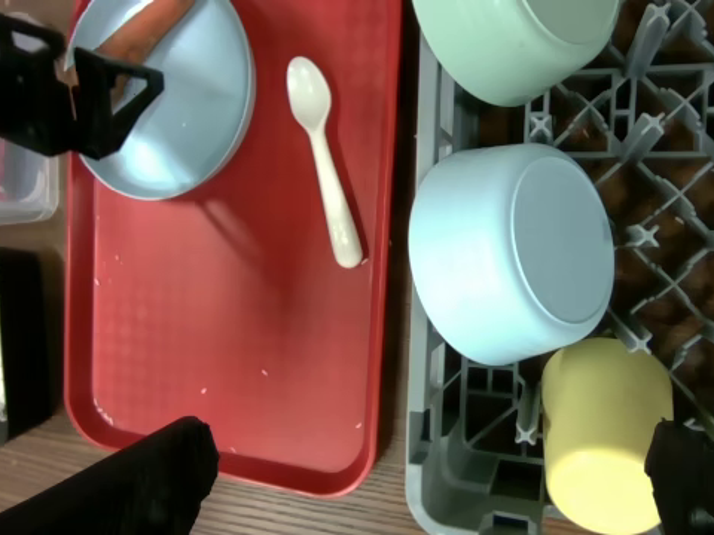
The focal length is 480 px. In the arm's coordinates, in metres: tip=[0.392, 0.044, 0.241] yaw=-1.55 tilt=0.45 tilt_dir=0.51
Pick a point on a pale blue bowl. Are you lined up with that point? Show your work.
Pale blue bowl: pixel (515, 253)
Spot straight below the gripper: (492, 335)
Error right in the picture ≈ 0.011 m
Error up in the picture ≈ 0.038 m
Picture right, in the arm's axes = (cos(yaw), sin(yaw)) = (cos(-1.55), sin(-1.55)) = (0.021, -1.000)
Picture up, in the arm's axes = (-sin(yaw), cos(yaw)) = (1.000, 0.021)
Move = error right * picture right + error up * picture up = 0.011 * (0.021, -1.000) + 0.038 * (1.000, 0.021) = (0.038, -0.010) m
New position = tip + move = (0.392, 0.044) + (0.038, -0.010) = (0.430, 0.034) m
Distance to move = sqrt(0.038^2 + (-0.010)^2) = 0.039 m
Lined up (within 0.02 m)? 0.039 >= 0.02, so no
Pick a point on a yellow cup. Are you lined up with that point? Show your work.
Yellow cup: pixel (604, 433)
Spot straight below the gripper: (492, 335)
Error right in the picture ≈ 0.051 m
Error up in the picture ≈ -0.047 m
Picture right, in the arm's axes = (cos(yaw), sin(yaw)) = (cos(-1.55), sin(-1.55)) = (0.021, -1.000)
Picture up, in the arm's axes = (-sin(yaw), cos(yaw)) = (1.000, 0.021)
Move = error right * picture right + error up * picture up = 0.051 * (0.021, -1.000) + (-0.047) * (1.000, 0.021) = (-0.046, -0.052) m
New position = tip + move = (0.392, 0.044) + (-0.046, -0.052) = (0.346, -0.008) m
Distance to move = sqrt((-0.046)^2 + (-0.052)^2) = 0.069 m
Lined up (within 0.02 m)? 0.069 >= 0.02, so no
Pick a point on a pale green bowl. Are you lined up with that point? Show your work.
Pale green bowl: pixel (515, 46)
Spot straight below the gripper: (492, 335)
Error right in the picture ≈ 0.009 m
Error up in the picture ≈ 0.133 m
Picture right, in the arm's axes = (cos(yaw), sin(yaw)) = (cos(-1.55), sin(-1.55)) = (0.021, -1.000)
Picture up, in the arm's axes = (-sin(yaw), cos(yaw)) = (1.000, 0.021)
Move = error right * picture right + error up * picture up = 0.009 * (0.021, -1.000) + 0.133 * (1.000, 0.021) = (0.133, -0.006) m
New position = tip + move = (0.392, 0.044) + (0.133, -0.006) = (0.525, 0.038) m
Distance to move = sqrt(0.133^2 + (-0.006)^2) = 0.133 m
Lined up (within 0.02 m)? 0.133 >= 0.02, so no
